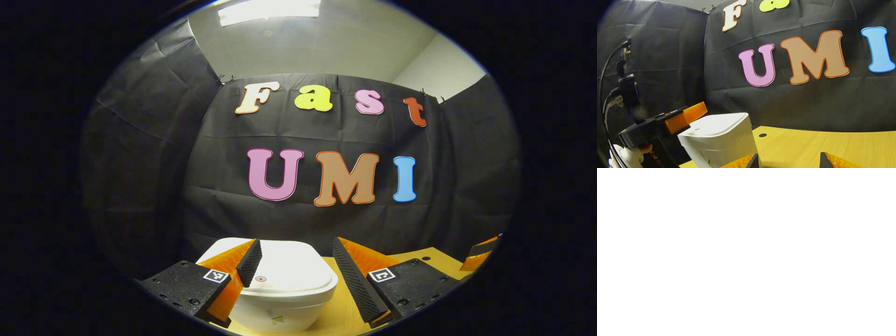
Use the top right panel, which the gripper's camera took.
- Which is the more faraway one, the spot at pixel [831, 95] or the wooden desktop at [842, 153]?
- The spot at pixel [831, 95].
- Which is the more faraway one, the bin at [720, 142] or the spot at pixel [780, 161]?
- The spot at pixel [780, 161].
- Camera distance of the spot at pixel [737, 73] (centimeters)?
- Roughly 108.7 centimeters.
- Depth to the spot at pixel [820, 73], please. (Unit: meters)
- Roughly 0.690 meters.
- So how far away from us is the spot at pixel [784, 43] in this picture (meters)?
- Roughly 0.822 meters.
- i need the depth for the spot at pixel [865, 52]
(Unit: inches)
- Roughly 20.1 inches.
